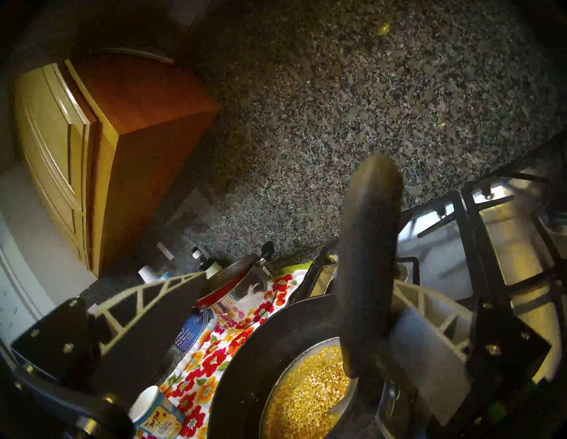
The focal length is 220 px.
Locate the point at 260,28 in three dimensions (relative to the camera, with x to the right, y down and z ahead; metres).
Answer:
(-0.039, -0.389, 0.388)

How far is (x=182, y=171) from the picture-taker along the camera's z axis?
72.4 centimetres

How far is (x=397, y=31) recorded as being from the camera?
29.9 centimetres

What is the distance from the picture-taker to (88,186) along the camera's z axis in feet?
1.533

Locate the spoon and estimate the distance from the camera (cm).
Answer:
(367, 275), 5.6 cm

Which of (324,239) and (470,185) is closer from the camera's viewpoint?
(470,185)

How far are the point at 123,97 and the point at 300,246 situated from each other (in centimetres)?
56.6

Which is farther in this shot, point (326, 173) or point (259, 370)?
point (326, 173)

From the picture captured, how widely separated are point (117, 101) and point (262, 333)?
0.453m

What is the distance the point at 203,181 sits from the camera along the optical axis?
70.1cm

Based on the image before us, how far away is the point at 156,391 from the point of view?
330 mm

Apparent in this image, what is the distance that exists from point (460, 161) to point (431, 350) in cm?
45.0

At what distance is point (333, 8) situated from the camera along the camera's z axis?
31.9cm

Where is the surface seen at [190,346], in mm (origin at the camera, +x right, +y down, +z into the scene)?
(-259, 374, 580)

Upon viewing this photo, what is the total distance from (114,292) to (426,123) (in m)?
1.689

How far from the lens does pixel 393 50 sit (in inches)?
12.56

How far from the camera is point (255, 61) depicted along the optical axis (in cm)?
43.2

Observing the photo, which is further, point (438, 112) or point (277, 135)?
point (277, 135)
